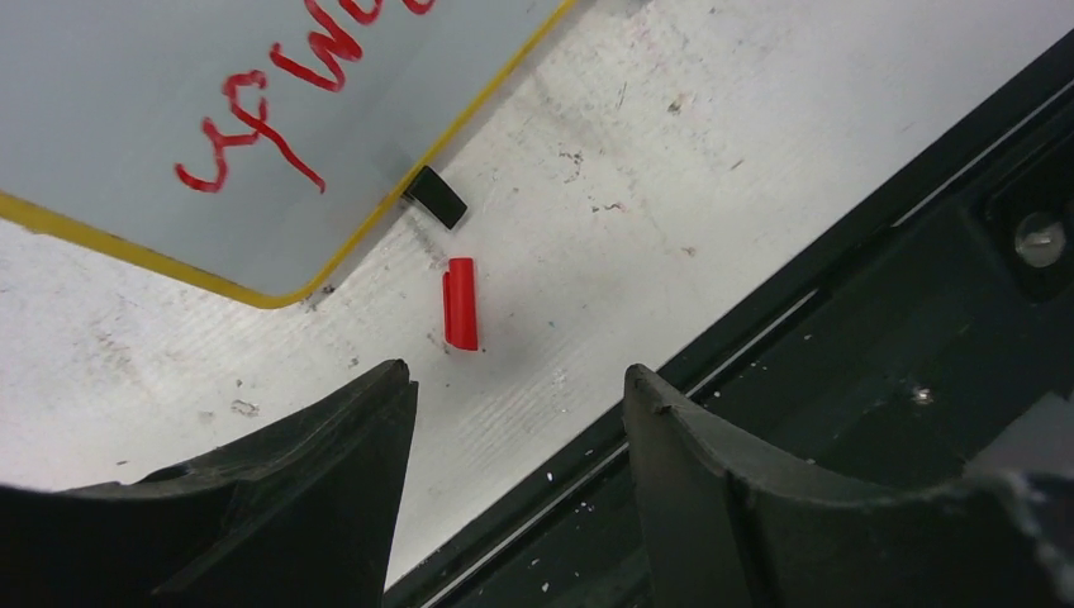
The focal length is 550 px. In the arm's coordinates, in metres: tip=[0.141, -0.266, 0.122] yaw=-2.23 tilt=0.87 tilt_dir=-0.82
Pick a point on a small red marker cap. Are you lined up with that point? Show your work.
Small red marker cap: pixel (460, 291)
Where the gripper would land if lowered vertically: (482, 340)
Error right in the image ≈ -0.011 m
Error up in the image ≈ 0.022 m
Image right, in the arm's axes = (cos(yaw), sin(yaw)) = (cos(-2.23), sin(-2.23)) = (-0.612, -0.790)
Image up, in the arm's axes = (-sin(yaw), cos(yaw)) = (0.790, -0.612)
Move = error right × image right + error up × image up = -0.011 × (-0.612, -0.790) + 0.022 × (0.790, -0.612) = (0.024, -0.005) m
Target = tip + move = (0.141, -0.266) + (0.024, -0.005) = (0.165, -0.271) m
Length of the move = √(0.024² + (-0.005)²) = 0.025 m
Lined up (within 0.02 m)? 0.025 ≥ 0.02, so no
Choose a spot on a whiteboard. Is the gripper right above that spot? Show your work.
Whiteboard: pixel (226, 127)
Where the gripper would land if lowered vertically: (482, 340)
Error right in the image ≈ -0.080 m
Error up in the image ≈ 0.067 m
Image right, in the arm's axes = (cos(yaw), sin(yaw)) = (cos(-2.23), sin(-2.23)) = (-0.612, -0.790)
Image up, in the arm's axes = (-sin(yaw), cos(yaw)) = (0.790, -0.612)
Move = error right × image right + error up × image up = -0.080 × (-0.612, -0.790) + 0.067 × (0.790, -0.612) = (0.102, 0.022) m
Target = tip + move = (0.141, -0.266) + (0.102, 0.022) = (0.243, -0.244) m
Length of the move = √(0.102² + 0.022²) = 0.104 m
Lined up (within 0.02 m)? 0.104 ≥ 0.02, so no
